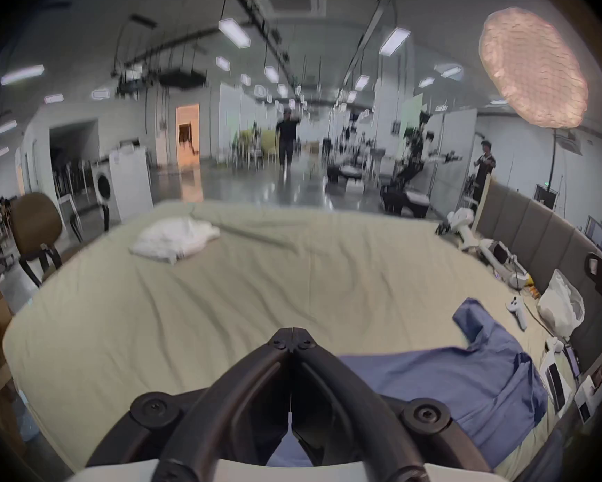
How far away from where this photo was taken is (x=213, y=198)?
276.8cm

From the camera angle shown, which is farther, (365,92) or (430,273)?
(365,92)

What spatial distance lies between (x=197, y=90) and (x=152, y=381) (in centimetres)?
789.0

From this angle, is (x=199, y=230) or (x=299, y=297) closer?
(x=299, y=297)

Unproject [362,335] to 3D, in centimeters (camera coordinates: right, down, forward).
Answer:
(11.9, 18.0, 34.0)

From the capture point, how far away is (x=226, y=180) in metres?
3.76

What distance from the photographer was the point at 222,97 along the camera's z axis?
17.402 feet

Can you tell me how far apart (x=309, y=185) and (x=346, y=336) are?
3484 mm

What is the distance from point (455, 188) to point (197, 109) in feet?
24.66

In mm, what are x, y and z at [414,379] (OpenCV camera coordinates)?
(201, 239, 249)

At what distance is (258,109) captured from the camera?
5.74 m

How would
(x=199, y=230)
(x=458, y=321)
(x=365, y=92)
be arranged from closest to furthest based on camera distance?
(x=458, y=321) → (x=199, y=230) → (x=365, y=92)

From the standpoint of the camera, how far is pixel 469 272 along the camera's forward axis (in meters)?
0.56

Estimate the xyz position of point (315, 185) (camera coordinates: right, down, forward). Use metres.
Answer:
(0.272, -1.071, 3.680)

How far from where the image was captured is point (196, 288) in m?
0.41

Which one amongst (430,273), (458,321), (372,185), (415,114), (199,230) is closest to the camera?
(458,321)

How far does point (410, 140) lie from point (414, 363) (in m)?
2.85

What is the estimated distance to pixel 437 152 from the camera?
8.284ft

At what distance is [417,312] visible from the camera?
1.288ft

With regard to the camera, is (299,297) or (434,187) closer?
(299,297)

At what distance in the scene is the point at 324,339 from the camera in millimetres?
328

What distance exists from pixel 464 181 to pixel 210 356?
10.415 feet

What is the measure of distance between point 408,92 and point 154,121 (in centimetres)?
810.0
